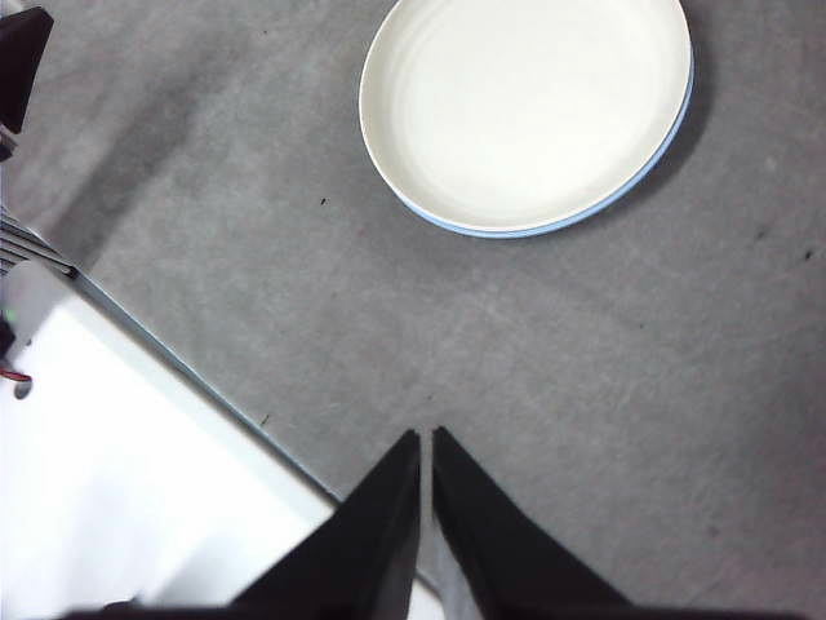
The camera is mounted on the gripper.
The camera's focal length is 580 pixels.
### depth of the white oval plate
387 millimetres

